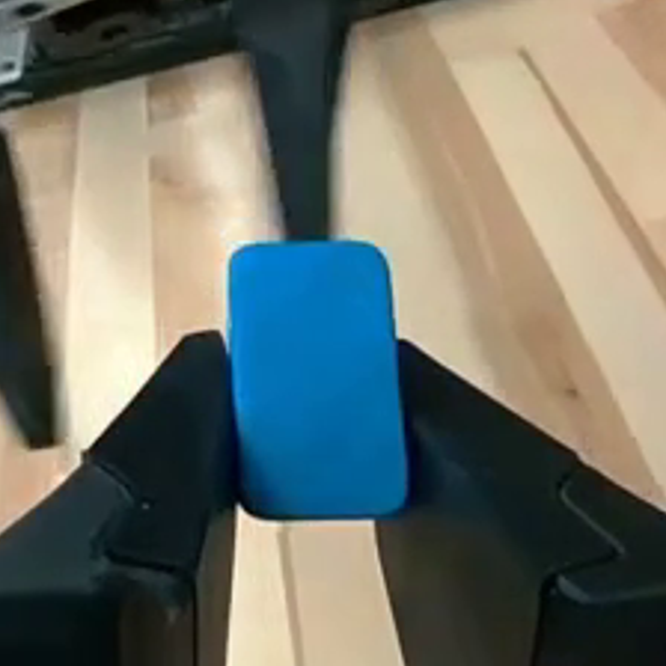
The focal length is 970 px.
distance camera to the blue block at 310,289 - 9.0 centimeters
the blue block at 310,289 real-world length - 2.5 centimeters
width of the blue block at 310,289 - 1.5 centimeters
